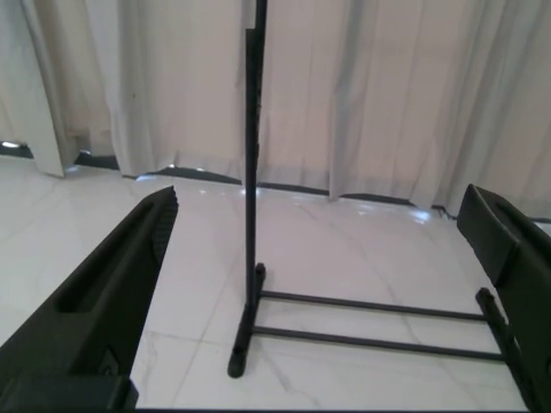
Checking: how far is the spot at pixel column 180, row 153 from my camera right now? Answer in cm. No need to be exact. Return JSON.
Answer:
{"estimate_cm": 175}
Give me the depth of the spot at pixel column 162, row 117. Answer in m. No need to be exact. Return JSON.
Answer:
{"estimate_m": 1.66}
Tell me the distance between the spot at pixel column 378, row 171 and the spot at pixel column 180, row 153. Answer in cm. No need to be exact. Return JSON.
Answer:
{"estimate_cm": 90}
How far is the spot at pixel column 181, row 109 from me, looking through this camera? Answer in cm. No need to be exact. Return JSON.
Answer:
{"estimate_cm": 162}
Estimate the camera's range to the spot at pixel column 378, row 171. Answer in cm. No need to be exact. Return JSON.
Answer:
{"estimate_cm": 163}
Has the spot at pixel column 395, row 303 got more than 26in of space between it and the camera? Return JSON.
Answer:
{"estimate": true}
